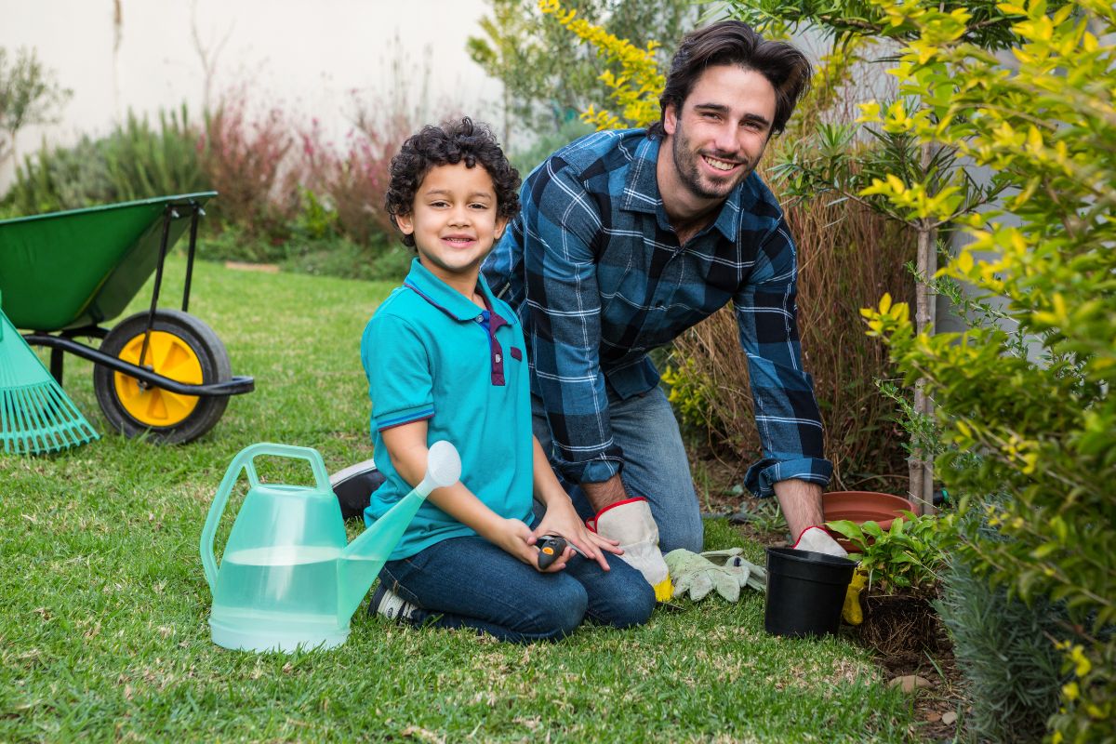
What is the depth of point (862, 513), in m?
2.684
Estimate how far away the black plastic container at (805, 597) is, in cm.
219.9
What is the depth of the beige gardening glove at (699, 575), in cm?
253.1
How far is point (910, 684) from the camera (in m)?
2.027
